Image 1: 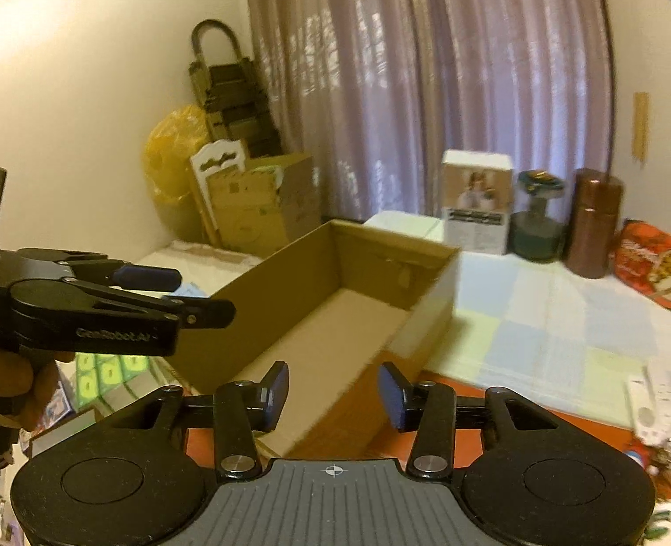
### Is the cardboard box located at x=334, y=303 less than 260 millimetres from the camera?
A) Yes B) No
B

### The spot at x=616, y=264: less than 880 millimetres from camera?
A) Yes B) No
A

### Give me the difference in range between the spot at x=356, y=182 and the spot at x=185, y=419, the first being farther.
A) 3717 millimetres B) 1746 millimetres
B

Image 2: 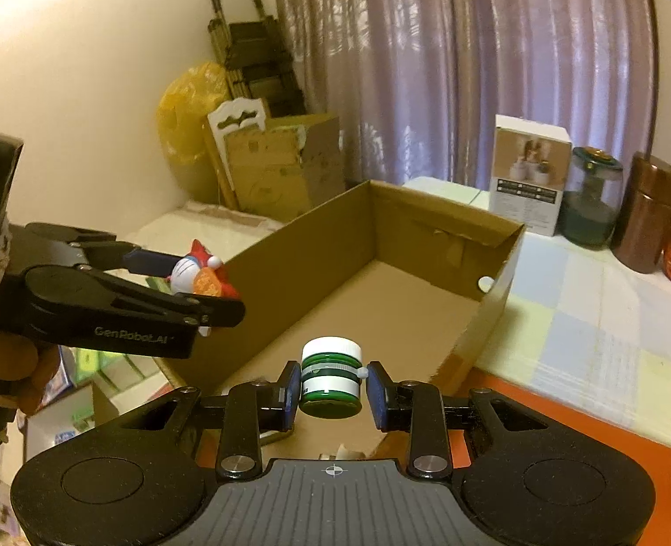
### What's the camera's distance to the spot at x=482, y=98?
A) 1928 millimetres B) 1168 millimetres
B

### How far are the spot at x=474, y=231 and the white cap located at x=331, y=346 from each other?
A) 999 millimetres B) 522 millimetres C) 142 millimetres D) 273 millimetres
D

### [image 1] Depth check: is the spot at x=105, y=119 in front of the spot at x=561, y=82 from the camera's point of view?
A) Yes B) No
B

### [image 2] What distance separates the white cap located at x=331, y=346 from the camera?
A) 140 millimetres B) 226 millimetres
A

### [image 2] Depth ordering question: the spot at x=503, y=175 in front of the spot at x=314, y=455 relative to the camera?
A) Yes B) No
B

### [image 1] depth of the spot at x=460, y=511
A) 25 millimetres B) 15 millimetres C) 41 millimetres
C

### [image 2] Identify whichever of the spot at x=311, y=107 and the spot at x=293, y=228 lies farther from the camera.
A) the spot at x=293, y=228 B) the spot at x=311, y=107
B

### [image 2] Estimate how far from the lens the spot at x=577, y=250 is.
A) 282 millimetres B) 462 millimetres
B

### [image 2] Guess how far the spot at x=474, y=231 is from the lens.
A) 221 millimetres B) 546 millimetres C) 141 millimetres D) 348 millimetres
D

